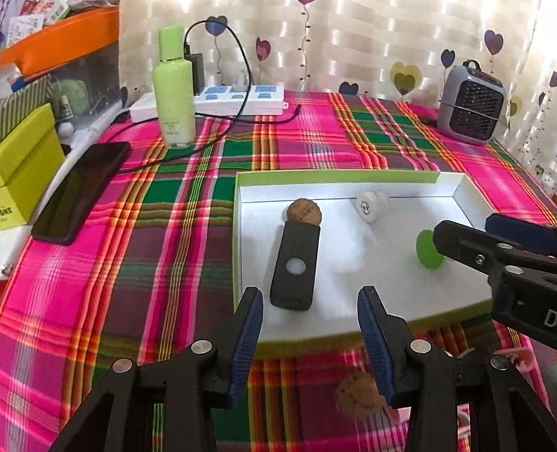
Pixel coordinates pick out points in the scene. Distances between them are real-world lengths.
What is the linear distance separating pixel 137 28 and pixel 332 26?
1.224 ft

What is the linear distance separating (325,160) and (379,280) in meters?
0.161

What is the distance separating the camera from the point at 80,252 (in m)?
0.203

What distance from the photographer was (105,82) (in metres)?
0.397

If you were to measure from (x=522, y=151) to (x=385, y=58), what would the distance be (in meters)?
0.531

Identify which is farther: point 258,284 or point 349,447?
point 258,284

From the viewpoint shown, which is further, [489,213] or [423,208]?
[423,208]

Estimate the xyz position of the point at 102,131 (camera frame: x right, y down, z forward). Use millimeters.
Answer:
(-304, -157, 376)

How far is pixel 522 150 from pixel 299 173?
0.800m

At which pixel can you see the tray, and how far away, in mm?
(336, 178), 237 mm

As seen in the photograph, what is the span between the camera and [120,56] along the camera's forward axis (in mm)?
375

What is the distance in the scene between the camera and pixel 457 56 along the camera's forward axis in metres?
0.410

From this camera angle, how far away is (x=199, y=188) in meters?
0.262

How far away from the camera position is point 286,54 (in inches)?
17.46

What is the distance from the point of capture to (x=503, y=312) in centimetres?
6.4

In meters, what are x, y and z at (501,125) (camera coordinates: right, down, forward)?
(0.536, -0.250, 0.474)

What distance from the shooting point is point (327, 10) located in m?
0.372

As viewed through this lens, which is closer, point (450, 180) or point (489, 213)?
point (489, 213)
